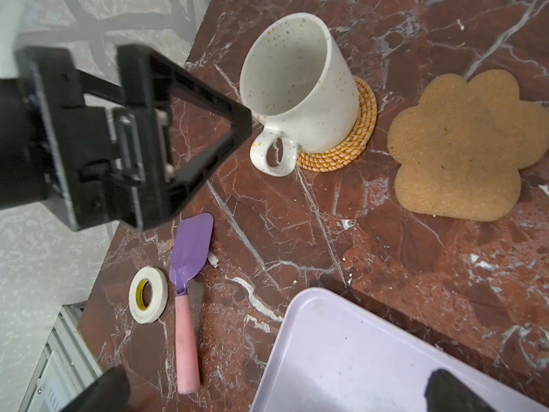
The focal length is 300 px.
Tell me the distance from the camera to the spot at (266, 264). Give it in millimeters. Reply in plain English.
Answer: 343 millimetres.
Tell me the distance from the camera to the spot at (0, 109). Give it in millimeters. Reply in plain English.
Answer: 116 millimetres.
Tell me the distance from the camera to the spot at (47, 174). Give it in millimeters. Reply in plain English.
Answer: 129 millimetres.
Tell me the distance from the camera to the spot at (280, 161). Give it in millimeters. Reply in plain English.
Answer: 307 millimetres.
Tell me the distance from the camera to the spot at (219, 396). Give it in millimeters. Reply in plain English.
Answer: 338 millimetres.
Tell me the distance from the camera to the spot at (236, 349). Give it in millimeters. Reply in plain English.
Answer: 340 millimetres.
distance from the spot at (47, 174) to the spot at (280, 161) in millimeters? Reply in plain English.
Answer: The distance is about 207 millimetres.
